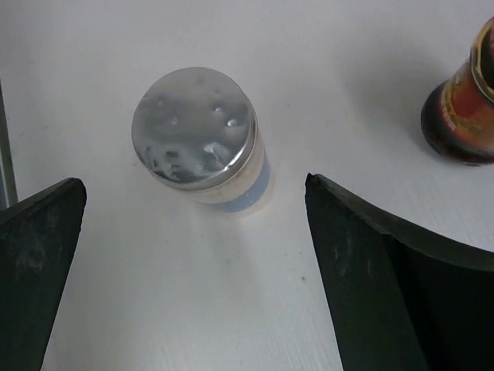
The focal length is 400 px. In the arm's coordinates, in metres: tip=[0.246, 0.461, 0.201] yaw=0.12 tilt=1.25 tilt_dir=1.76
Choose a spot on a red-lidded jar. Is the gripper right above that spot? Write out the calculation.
Red-lidded jar: at (473, 115)
Going straight down, the gripper lands at: (246, 237)
Gap right in the image ≈ 0.141 m
Gap up in the image ≈ 0.052 m
Image right, in the arm's axes = (cos(yaw), sin(yaw)) = (cos(0.12), sin(0.12)) = (0.993, 0.120)
Image up, in the arm's axes = (-sin(yaw), cos(yaw)) = (-0.120, 0.993)
Move = gap right × image right + gap up × image up = 0.141 × (0.993, 0.120) + 0.052 × (-0.120, 0.993) = (0.134, 0.069) m
Goal = tip + move = (0.246, 0.461) + (0.134, 0.069) = (0.380, 0.530) m
Distance to move = √(0.134² + 0.069²) = 0.151 m
Lined up (within 0.02 m)? 0.151 ≥ 0.02, so no
